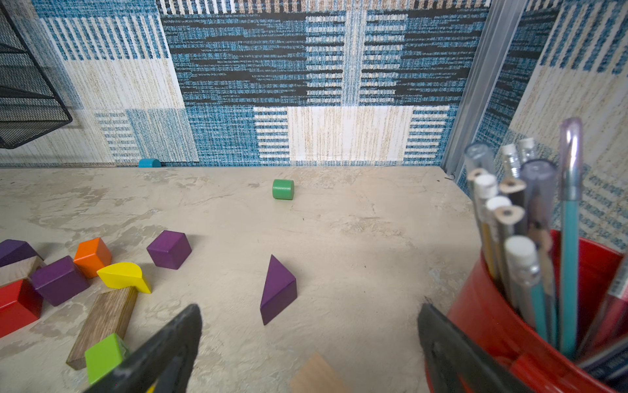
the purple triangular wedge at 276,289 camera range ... 206 millimetres
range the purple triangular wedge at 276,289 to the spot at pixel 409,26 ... 440 millimetres
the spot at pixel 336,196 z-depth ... 378 millimetres
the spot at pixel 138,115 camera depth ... 464 millimetres
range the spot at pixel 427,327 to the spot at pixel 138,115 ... 592 millimetres
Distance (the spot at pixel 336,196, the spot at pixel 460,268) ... 195 millimetres
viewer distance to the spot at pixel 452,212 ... 337 millimetres
